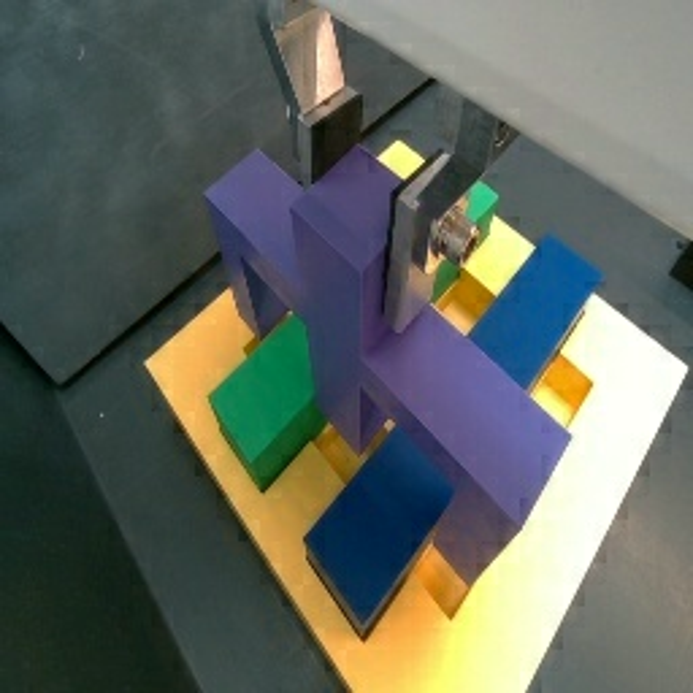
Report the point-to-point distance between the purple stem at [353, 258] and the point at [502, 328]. 0.136 m
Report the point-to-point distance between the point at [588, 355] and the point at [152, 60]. 0.345 m
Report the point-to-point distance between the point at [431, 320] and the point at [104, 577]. 0.203 m
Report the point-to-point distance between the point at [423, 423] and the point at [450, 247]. 0.046 m
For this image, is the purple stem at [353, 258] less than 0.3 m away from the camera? yep
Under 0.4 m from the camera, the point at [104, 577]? yep
